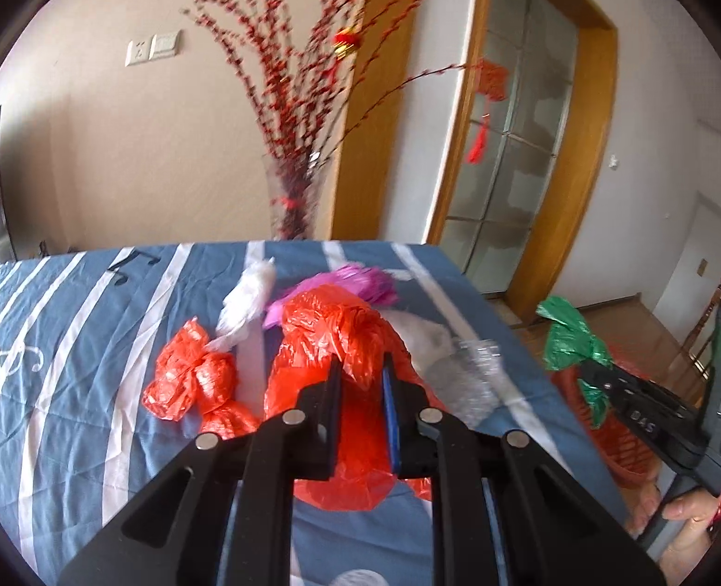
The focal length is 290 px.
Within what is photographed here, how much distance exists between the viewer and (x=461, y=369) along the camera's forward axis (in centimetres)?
28.3

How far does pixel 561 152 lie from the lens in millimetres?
1208

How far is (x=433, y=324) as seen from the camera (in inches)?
12.15

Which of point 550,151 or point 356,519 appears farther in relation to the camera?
point 550,151

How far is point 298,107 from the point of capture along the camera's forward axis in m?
0.398

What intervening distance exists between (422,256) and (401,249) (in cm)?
4.2

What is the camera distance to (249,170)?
73.1cm

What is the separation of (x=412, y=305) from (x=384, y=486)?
0.297 metres

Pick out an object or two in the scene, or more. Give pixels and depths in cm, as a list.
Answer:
- big red plastic bag [341, 333]: 11.6 cm

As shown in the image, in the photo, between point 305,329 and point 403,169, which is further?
point 403,169

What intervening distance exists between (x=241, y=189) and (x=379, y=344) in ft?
2.645

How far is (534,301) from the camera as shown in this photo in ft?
5.120

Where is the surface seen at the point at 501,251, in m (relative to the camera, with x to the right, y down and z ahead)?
(0.866, -0.255, 1.600)

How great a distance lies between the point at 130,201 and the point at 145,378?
761mm

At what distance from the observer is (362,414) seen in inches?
4.07

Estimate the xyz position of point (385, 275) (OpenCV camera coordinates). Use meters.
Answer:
(0.029, -0.020, 0.329)

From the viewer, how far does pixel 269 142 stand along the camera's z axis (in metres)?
0.424

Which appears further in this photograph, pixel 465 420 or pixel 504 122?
pixel 504 122
